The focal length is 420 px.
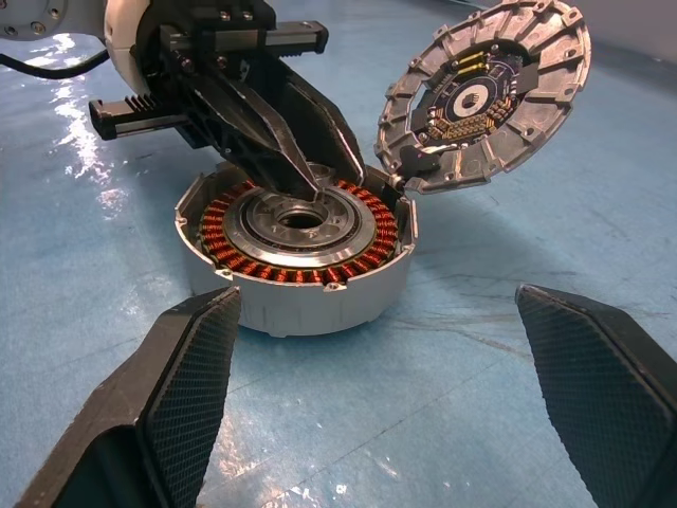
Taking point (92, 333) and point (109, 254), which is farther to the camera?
point (109, 254)

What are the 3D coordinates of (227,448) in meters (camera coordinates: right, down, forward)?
(-0.032, 0.060, 0.130)

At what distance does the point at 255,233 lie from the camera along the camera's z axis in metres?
0.163

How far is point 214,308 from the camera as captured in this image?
8.7 cm

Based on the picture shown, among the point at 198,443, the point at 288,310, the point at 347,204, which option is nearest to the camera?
the point at 198,443

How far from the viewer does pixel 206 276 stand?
0.142 metres

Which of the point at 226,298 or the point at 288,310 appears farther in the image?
the point at 288,310

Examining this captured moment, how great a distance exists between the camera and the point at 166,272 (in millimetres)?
186

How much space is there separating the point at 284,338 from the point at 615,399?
0.374ft

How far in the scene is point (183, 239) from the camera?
14.5 cm

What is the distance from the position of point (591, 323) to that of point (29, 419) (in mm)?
160

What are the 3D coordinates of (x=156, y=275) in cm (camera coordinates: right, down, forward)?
(-7.7, 0.9, 18.4)

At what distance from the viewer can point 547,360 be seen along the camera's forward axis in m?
0.090

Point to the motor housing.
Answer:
(308,277)

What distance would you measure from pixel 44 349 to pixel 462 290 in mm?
168

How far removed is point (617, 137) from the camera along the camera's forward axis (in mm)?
346

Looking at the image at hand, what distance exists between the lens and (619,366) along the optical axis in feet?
0.219
